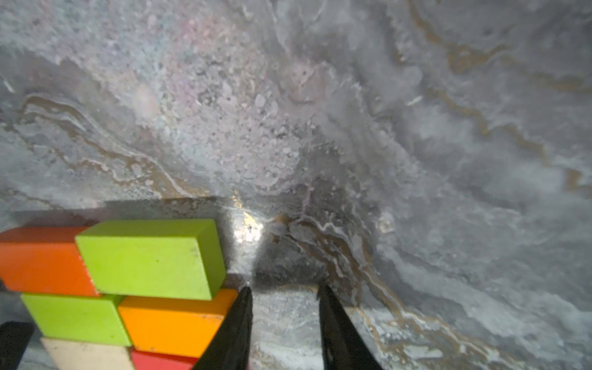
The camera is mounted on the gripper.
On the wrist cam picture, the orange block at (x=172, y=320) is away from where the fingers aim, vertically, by 10mm down.
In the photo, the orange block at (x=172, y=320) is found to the left of the gripper.
